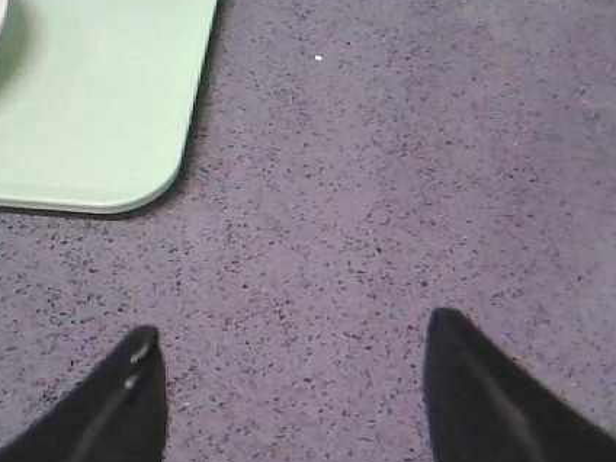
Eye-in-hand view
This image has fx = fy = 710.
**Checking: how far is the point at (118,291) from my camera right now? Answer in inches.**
Roughly 12.5 in.

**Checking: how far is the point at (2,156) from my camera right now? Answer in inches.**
Roughly 14.0 in.

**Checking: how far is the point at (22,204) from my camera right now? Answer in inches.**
Roughly 13.0 in.

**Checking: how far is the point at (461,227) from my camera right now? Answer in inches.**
Roughly 13.8 in.

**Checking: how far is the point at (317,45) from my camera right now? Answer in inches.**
Roughly 16.8 in.

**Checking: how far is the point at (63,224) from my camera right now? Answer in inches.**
Roughly 13.2 in.

